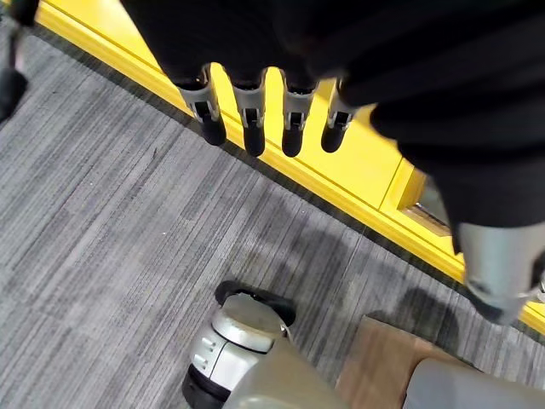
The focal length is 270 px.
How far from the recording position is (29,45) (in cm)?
56.8

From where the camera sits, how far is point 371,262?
677mm

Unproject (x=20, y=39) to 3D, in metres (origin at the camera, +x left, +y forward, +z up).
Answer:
(0.228, 0.230, 0.160)

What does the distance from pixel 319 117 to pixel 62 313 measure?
612mm

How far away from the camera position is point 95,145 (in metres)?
0.576

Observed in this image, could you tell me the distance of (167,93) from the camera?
0.436m

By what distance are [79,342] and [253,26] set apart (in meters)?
0.657

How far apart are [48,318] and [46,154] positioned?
32.8 cm

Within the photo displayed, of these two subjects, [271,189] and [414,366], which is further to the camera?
[271,189]

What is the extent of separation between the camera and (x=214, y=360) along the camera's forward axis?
28.5cm

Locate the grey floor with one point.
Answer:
(101, 221)

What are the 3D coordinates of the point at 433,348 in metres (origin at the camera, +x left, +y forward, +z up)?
(-0.269, 0.464, -0.223)

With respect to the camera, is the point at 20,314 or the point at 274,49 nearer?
the point at 274,49

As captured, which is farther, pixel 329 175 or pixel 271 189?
pixel 271 189

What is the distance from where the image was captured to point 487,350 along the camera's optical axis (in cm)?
71.3

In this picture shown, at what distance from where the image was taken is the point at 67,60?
58.4 centimetres

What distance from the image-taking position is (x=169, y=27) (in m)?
0.067

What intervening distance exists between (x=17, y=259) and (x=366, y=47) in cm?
70.2
